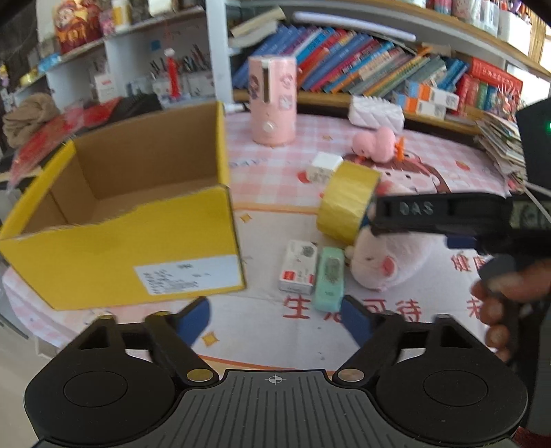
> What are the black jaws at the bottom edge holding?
Nothing that can be seen
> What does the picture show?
Black gripper parts reach over a table with a patterned cover, holding an open yellow box and several small items, with shelves of books behind.
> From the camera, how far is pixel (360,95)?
About 59.2 centimeters
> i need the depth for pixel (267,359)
About 19.5 centimeters
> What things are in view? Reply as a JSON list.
["open yellow box", "small white boxes", "mint-green item", "smaller yellow box", "pink-and-white patterned object", "pink canister", "pink toy-like object", "books", "bookshelf", "patterned tabletop", "black gripper parts"]
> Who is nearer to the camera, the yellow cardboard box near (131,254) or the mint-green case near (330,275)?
The yellow cardboard box
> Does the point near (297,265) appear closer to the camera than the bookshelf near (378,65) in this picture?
Yes
